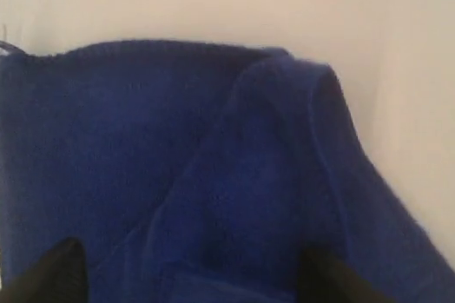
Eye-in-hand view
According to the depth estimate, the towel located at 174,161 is 20cm from the camera.
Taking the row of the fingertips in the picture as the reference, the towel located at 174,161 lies above it.
